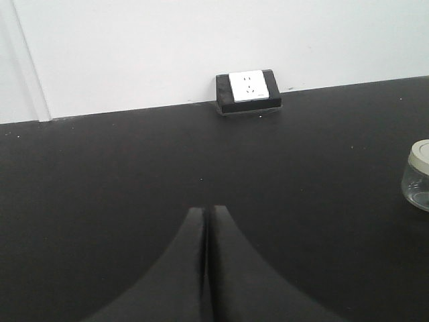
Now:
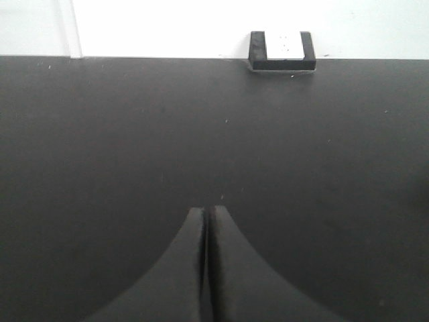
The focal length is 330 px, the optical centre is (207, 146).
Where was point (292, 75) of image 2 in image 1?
[260, 115]
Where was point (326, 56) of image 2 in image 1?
[290, 89]
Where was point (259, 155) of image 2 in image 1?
[237, 215]
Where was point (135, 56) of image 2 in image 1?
[104, 111]
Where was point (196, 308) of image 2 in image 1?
on the gripper
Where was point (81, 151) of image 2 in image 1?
[58, 237]
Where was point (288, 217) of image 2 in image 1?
hidden
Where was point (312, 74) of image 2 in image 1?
[280, 111]
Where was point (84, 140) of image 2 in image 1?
[60, 222]
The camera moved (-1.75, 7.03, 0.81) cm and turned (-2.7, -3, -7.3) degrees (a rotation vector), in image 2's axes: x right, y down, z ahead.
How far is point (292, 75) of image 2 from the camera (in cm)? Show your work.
Match in image 1: (260, 115)
Lens distortion: small
With the camera's turn undone = (260, 115) rotated by (2.7, 3, 7.3) degrees = (283, 107)
Shift in y = 107 - 75 = 32 px
Pixels from centre = 107 - 146 = -39 px
Depth = (focal length × move down - pixels from centre × move ahead) / shift = (330 × 7.03 - (-39) × 0.81) / 32 = (2319.9 - (-31.59)) / 32 = 2351.49 / 32 = 73.5 cm
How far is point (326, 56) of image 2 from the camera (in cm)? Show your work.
Match in image 1: (290, 89)
Lens distortion: small
With the camera's turn undone = (290, 89) rotated by (2.7, 3, 7.3) degrees = (317, 84)
Shift in y = 84 - 56 = 28 px
Pixels from centre = 84 - 146 = -62 px
Depth = (focal length × move down - pixels from centre × move ahead) / shift = (330 × 7.03 - (-62) × 0.81) / 28 = (2319.9 - (-50.22)) / 28 = 2370.12 / 28 = 84.6 cm
